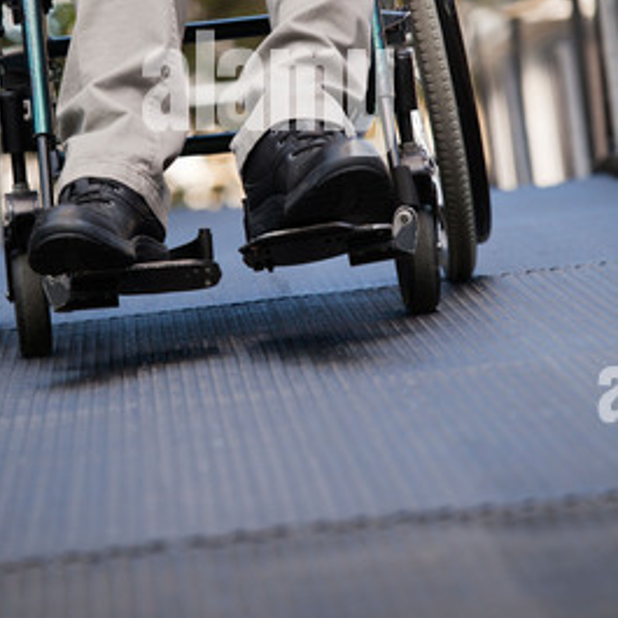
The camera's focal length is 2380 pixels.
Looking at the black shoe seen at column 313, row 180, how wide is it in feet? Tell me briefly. The black shoe seen at column 313, row 180 is roughly 0.4 ft across.
